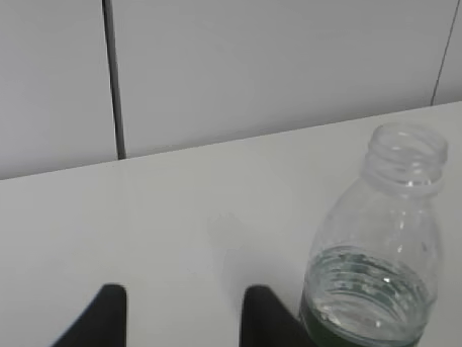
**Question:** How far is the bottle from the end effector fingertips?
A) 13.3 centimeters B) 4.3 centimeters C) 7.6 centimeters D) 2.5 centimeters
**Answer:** A) 13.3 centimeters

